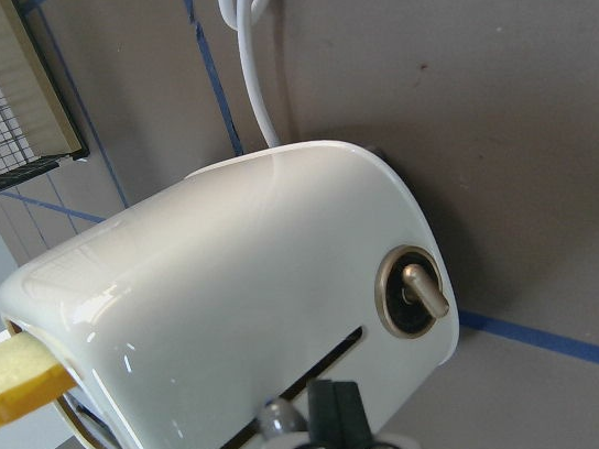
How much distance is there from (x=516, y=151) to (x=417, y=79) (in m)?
0.051

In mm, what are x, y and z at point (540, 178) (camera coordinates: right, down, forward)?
(93, -18, 197)

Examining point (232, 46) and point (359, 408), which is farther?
point (232, 46)

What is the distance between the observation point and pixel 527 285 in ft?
0.738

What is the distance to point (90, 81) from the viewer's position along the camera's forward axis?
0.457 metres

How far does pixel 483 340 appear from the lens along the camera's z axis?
260 mm

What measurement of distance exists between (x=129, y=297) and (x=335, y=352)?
7.8 centimetres

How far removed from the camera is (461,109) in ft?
0.680

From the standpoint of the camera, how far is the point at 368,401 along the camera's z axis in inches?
8.10

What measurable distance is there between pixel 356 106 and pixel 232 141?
0.379 ft

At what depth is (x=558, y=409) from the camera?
0.809 feet

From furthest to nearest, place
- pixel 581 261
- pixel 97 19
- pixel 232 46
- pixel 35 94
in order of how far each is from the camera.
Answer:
pixel 35 94 → pixel 97 19 → pixel 232 46 → pixel 581 261

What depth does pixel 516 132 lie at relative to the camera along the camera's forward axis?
195mm

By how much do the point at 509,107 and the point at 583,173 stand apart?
1.41 inches

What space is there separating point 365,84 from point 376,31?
25 mm

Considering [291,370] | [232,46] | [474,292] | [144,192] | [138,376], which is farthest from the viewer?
[144,192]

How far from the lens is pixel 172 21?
12.66 inches

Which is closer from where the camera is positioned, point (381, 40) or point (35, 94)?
point (381, 40)

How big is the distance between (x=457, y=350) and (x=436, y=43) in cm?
16.4

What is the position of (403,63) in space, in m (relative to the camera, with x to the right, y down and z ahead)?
(0.044, -0.069, 0.217)

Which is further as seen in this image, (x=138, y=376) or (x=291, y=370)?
(x=291, y=370)

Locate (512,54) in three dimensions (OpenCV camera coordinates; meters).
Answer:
(0.077, -0.061, 0.183)

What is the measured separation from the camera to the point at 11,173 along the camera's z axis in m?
0.576
